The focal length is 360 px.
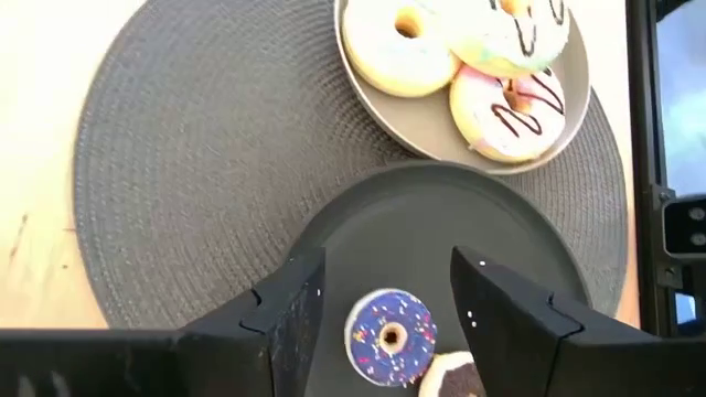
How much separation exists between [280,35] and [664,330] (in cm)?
34.1

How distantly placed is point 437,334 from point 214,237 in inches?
5.55

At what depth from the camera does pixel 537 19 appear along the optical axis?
205 millimetres

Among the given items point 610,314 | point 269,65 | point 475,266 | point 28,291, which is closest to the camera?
point 475,266

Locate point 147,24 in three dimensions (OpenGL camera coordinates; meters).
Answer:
(-0.127, 0.108, -0.214)

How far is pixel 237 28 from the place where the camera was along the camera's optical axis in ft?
0.750

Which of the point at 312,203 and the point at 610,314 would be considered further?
the point at 610,314

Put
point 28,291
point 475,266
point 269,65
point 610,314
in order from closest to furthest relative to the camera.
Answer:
point 475,266 < point 28,291 < point 269,65 < point 610,314

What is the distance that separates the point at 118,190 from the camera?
0.626ft

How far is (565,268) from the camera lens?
22.2 cm

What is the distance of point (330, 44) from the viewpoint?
243mm

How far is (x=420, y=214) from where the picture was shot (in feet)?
0.735

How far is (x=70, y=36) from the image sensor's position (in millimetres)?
203

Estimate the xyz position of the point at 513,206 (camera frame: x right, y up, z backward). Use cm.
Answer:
(9.9, -0.2, -22.3)

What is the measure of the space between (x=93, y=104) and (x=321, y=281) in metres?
0.195

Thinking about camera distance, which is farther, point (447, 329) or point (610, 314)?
point (610, 314)

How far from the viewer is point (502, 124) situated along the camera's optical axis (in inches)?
8.64

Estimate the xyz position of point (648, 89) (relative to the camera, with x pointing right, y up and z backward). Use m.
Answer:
(0.254, 0.098, -0.307)

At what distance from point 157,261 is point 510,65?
223 mm

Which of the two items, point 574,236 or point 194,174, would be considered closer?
point 194,174

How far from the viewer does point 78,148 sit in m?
0.190

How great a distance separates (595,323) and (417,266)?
6.20 inches

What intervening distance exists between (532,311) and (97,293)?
19.9 centimetres
